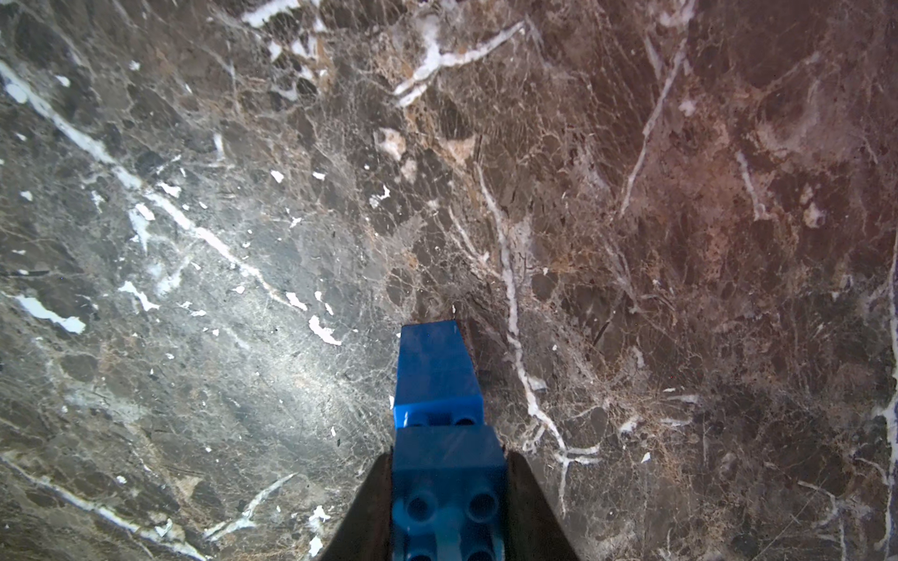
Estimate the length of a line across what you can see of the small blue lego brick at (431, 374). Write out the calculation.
Physical size: about 3.2 cm
Edges: (397, 376), (474, 372)
Size in the image = sqrt((474 - 397)^2 + (376 - 372)^2) = 77 px
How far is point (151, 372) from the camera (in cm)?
17.3
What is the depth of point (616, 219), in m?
0.181
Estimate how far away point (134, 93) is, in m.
0.144
